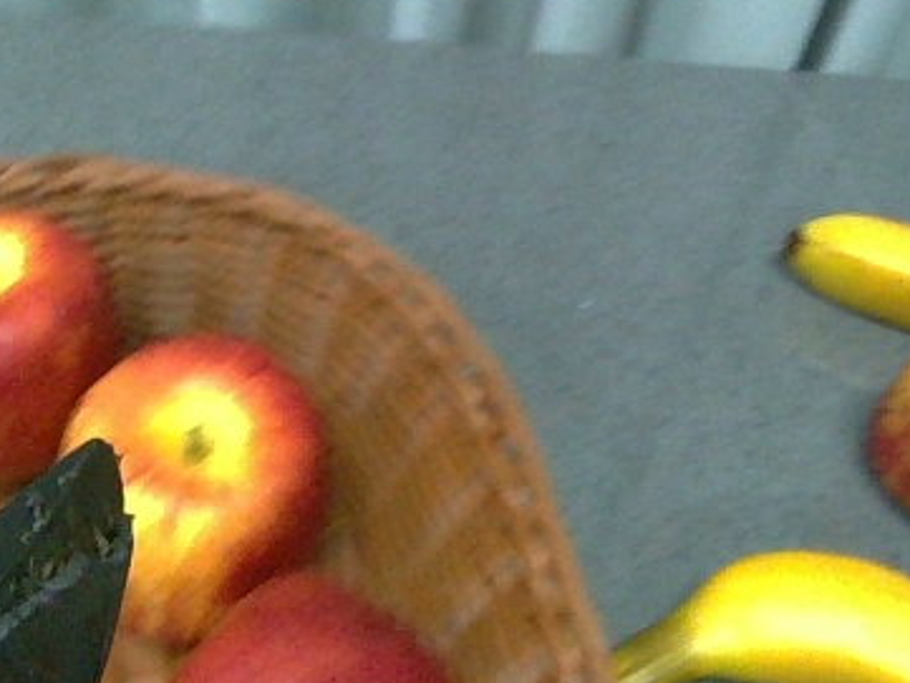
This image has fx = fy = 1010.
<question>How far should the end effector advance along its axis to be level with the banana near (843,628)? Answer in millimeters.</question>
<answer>Approx. 104 mm.</answer>
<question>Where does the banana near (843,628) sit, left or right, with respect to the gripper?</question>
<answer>Right.</answer>
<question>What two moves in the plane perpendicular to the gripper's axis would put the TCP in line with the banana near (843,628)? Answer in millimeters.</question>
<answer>Right by 101 mm, down by 162 mm.</answer>
